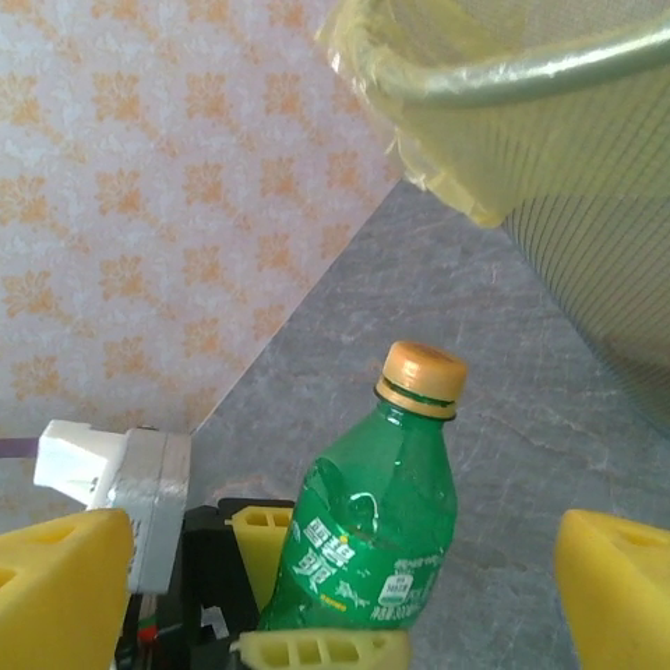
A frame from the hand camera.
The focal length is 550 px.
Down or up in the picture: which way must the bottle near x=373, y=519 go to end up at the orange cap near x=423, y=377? up
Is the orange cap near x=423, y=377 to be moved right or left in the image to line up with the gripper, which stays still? left
